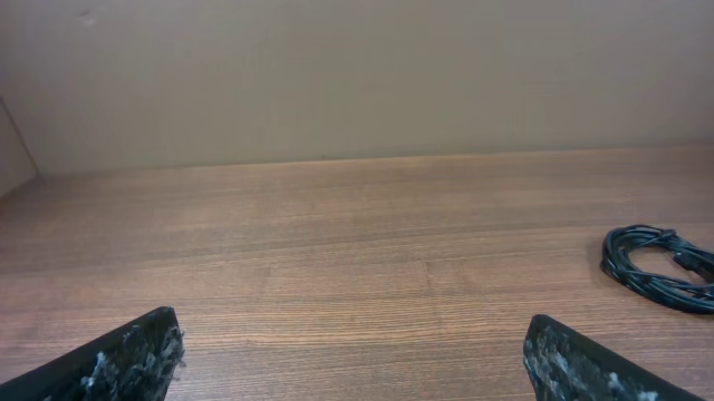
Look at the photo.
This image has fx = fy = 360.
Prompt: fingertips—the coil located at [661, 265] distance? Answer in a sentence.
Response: The coil located at [661, 265] lies roughly 16.0 in from the fingertips.

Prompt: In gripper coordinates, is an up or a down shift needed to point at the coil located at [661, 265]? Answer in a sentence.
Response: In the tool frame, the vertical direction toward the coil located at [661, 265] is down.

